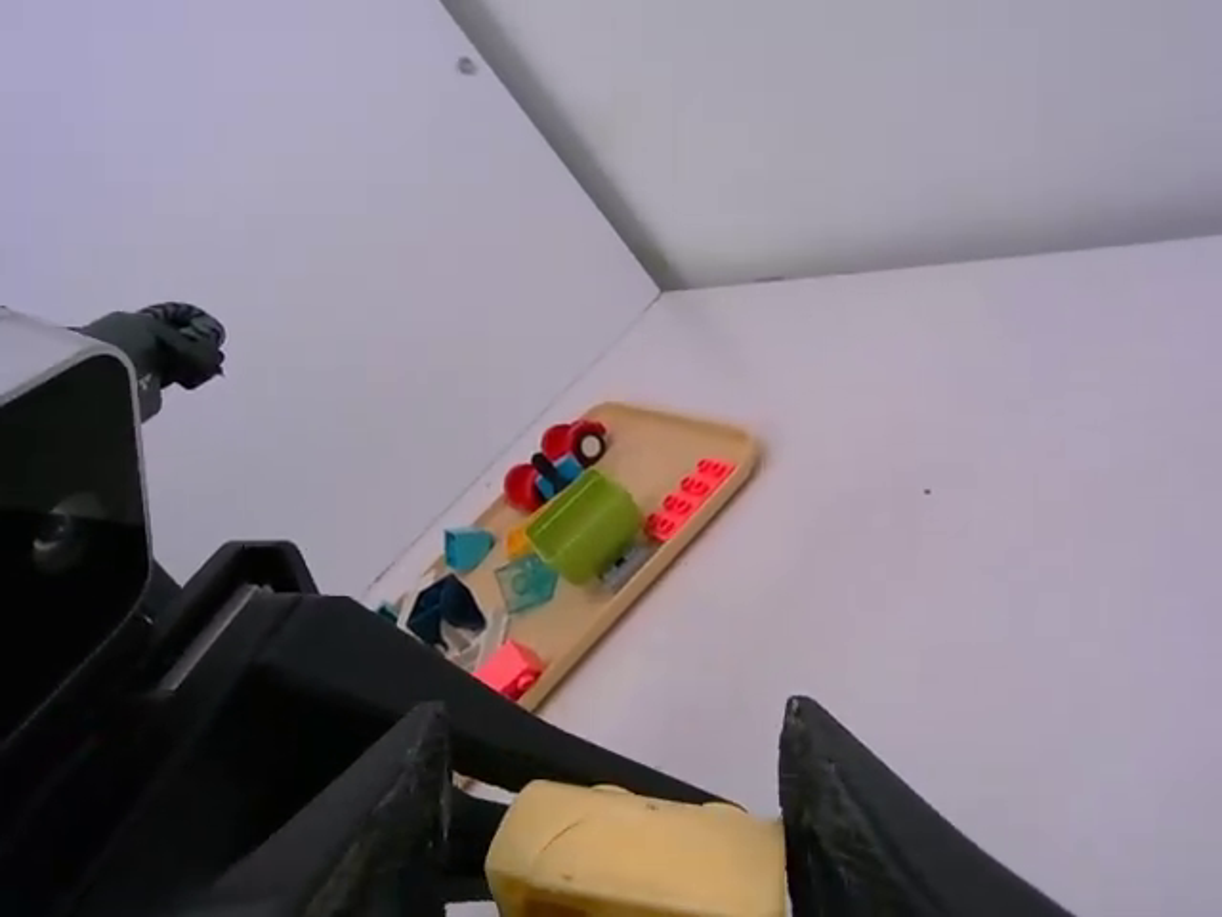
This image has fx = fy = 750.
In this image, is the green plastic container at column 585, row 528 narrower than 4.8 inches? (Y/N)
Y.
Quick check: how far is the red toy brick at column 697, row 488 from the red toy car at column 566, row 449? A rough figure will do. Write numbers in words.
Seven inches.
